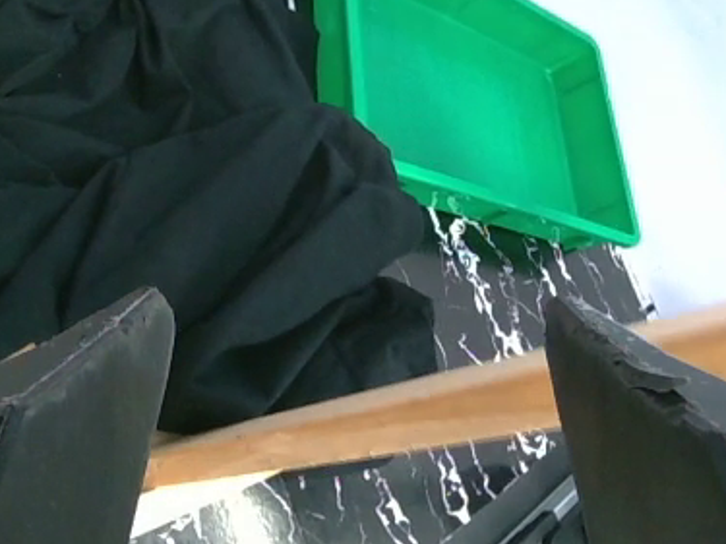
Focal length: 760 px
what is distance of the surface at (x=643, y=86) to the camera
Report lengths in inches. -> 34.3 in
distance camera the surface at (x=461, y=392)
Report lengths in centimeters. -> 22.8 cm
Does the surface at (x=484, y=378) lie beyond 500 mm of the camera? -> no
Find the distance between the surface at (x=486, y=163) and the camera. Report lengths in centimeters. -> 72.1 cm
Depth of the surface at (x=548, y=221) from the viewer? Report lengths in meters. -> 0.669 m
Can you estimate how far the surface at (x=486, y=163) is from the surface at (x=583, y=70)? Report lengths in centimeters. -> 20.3 cm
